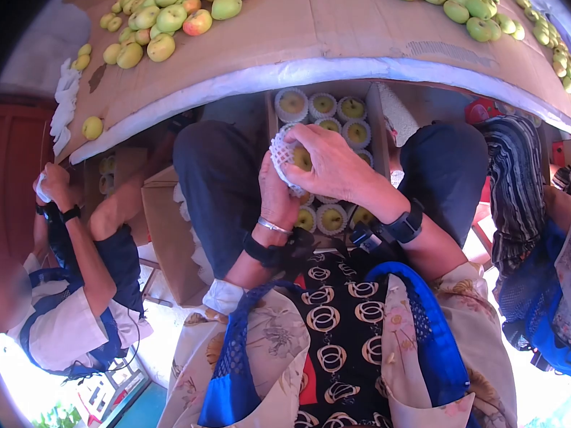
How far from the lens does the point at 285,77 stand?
320 millimetres

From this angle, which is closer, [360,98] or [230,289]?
[230,289]

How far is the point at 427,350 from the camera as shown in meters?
0.136

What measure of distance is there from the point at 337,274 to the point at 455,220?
198 millimetres

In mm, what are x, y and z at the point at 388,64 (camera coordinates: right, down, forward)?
(164, -252, 277)

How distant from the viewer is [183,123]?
72.7cm

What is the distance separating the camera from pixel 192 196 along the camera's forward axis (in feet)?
1.021

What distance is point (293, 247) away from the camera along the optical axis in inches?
12.84

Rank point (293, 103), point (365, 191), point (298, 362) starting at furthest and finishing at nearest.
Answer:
point (293, 103) > point (365, 191) > point (298, 362)

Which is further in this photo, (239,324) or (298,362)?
(239,324)

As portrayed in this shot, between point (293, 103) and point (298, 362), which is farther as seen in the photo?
point (293, 103)

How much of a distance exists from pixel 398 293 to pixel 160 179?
0.682 m

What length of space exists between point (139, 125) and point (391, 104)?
76.8 cm

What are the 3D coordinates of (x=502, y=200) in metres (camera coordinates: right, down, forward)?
(0.478, -0.036, 0.313)

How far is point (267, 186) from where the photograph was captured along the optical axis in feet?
0.944

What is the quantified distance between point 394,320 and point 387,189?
14.7 centimetres

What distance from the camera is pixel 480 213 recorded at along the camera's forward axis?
61.0cm

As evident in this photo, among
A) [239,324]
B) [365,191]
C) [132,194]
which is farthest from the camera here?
[132,194]

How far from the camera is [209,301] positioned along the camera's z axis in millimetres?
295

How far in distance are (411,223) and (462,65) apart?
1.125ft

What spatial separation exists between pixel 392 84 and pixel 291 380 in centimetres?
89.8

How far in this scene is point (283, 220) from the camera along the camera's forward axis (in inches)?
11.52

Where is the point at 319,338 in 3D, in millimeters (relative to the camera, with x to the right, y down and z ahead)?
(36, 137, 215)
